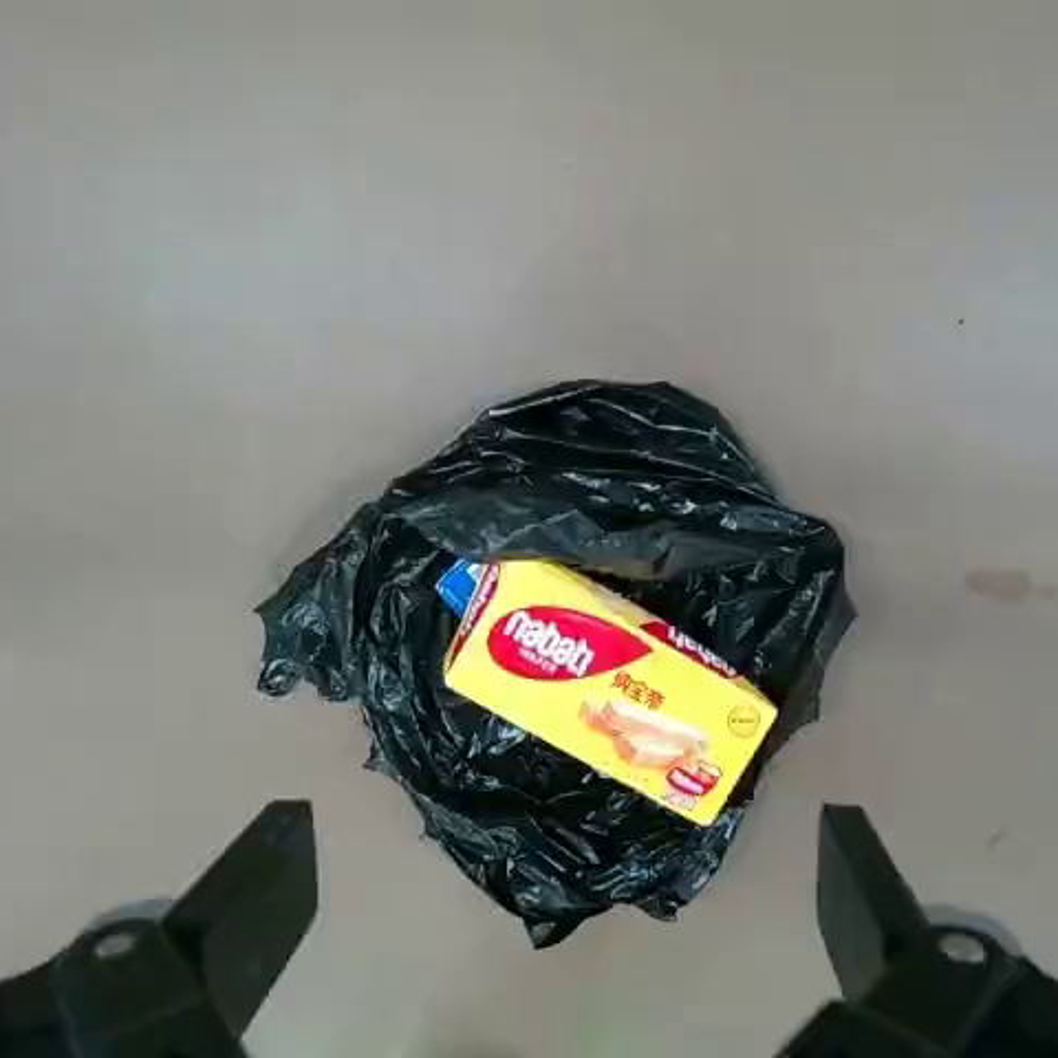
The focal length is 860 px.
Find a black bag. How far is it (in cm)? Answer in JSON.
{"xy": [624, 483], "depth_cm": 56.8}
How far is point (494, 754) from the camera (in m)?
0.642
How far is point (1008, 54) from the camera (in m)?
0.553
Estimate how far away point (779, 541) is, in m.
0.578
